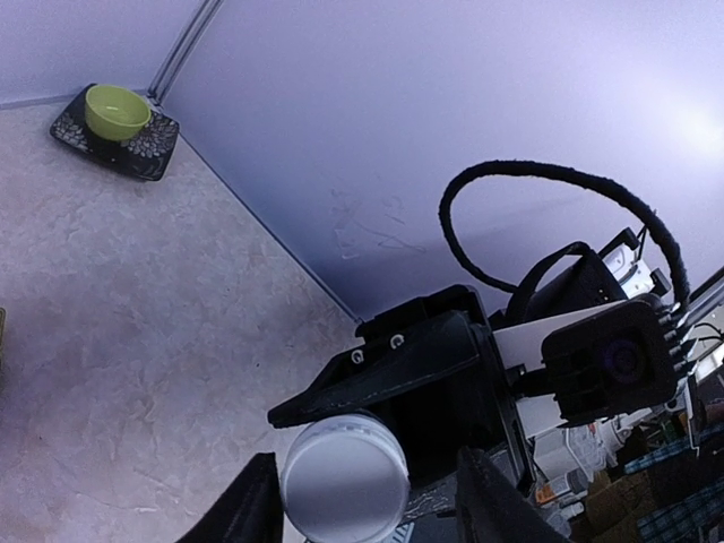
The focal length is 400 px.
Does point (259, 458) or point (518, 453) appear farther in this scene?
point (518, 453)

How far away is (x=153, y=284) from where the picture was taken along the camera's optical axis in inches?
17.25

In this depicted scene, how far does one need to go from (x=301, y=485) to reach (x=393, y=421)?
9.1cm

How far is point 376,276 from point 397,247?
72 mm

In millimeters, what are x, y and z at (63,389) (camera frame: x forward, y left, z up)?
(288, 279, -109)

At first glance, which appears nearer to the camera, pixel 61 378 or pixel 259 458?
pixel 259 458

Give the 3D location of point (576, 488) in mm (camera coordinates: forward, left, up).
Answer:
(632, -421, -427)

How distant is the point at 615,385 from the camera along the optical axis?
0.11m

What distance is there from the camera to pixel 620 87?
47.7 cm

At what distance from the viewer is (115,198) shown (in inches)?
18.51

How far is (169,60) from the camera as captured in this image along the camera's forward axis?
0.67 metres

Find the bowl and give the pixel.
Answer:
(118, 111)

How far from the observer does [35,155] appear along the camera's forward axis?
0.40 m

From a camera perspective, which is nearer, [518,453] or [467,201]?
[518,453]

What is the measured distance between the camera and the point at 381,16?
1.831ft

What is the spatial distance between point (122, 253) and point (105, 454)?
9.71 inches

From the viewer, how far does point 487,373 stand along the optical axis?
0.472 feet

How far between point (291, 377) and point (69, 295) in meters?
0.29
